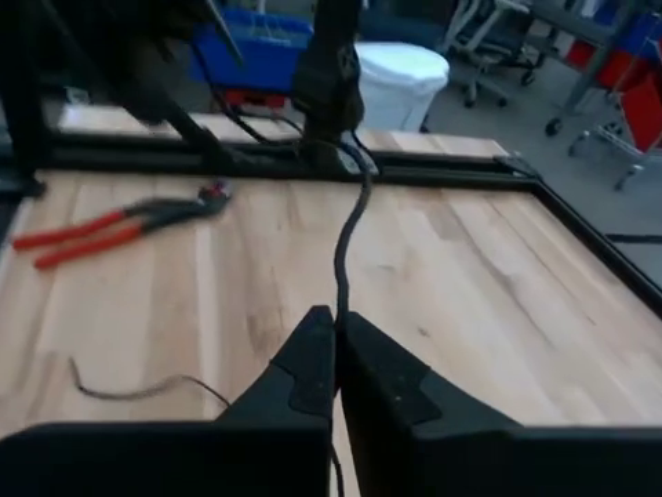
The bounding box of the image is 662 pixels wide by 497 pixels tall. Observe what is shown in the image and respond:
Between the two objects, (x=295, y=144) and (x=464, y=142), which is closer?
(x=295, y=144)

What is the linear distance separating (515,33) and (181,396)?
3861 millimetres

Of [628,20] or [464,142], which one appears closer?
[464,142]

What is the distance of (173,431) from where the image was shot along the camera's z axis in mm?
34

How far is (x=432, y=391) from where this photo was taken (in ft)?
0.222

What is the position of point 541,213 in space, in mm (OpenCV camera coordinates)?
(315, -53, 701)

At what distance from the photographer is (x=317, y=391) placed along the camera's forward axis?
2.57 inches

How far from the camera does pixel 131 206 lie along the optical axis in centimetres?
48.3

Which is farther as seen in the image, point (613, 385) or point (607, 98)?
point (607, 98)

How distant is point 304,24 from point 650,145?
2.110 m

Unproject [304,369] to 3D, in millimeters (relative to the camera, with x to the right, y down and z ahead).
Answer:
(-5, 20, 72)

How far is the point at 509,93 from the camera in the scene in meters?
3.819

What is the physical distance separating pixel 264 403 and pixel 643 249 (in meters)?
2.743

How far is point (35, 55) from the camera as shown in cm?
43.9

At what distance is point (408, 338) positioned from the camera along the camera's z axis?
17.33 inches

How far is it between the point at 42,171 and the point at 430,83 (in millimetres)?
1500

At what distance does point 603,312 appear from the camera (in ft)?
1.783
